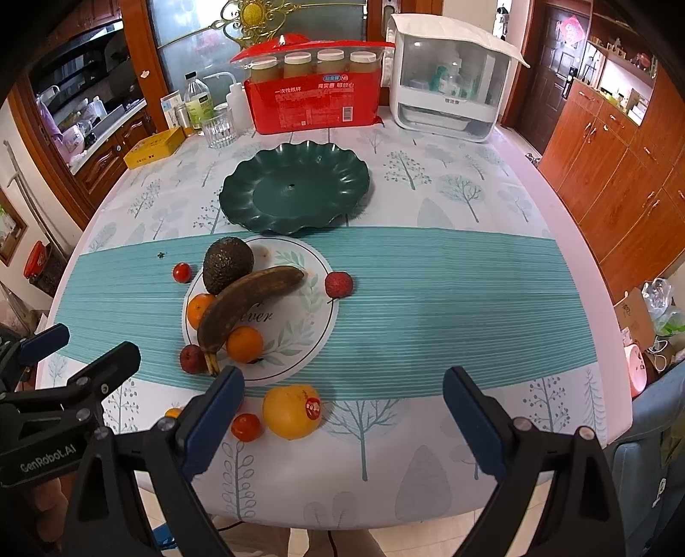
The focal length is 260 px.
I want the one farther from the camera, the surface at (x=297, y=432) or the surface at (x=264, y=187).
Comparing the surface at (x=297, y=432) with the surface at (x=264, y=187), the object at greater depth is the surface at (x=264, y=187).
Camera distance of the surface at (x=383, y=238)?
From where the picture was taken, the surface at (x=383, y=238) is about 35 centimeters away.
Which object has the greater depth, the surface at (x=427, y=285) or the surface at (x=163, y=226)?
Between the surface at (x=427, y=285) and the surface at (x=163, y=226), the more distant from the lens is the surface at (x=163, y=226).
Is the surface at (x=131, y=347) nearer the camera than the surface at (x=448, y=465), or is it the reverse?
Of the surface at (x=131, y=347) and the surface at (x=448, y=465), the one in front from the camera's view is the surface at (x=131, y=347).
